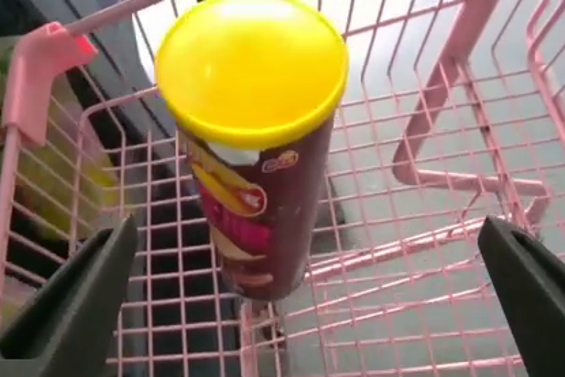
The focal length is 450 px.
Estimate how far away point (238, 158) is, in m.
0.164
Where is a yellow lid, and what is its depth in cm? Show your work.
Location: (253, 56)
Opposite edges: (155, 74), (346, 74)
Size in pixels = 346 − 155 = 191 px
Real size ≈ 6.8 cm
Depth = focal length × real size ÷ size in pixels = 450 × 6.8 ÷ 191 = 16.0 cm
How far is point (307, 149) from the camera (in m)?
0.170
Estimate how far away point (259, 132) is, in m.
0.152
